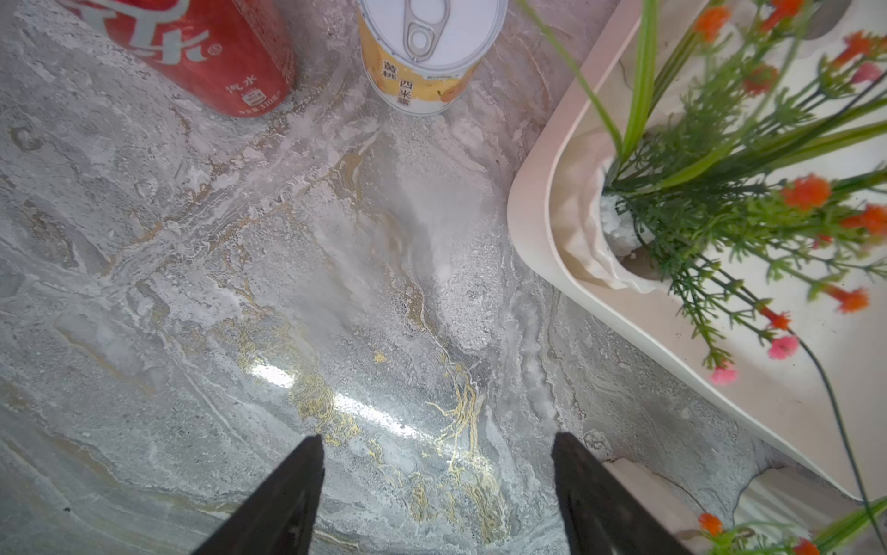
If this photo were mirrored left-to-right, would the red can near x=217, y=45 appear on the left or right of the potted gypsophila near x=707, y=203?
Answer:
Right
Cutting away the image from the top down, is the potted gypsophila near x=707, y=203 gone before the red can near x=217, y=45?
Answer:
No
Cropping away the upper part of the picture bit by bit, which of the potted gypsophila near x=707, y=203 or the red can near x=217, y=45 is the last to remain?
Answer:
The potted gypsophila
Would sliding the red can near x=217, y=45 a little rightward in the image bring it nearer to the potted gypsophila near x=707, y=203?
Answer:
Yes
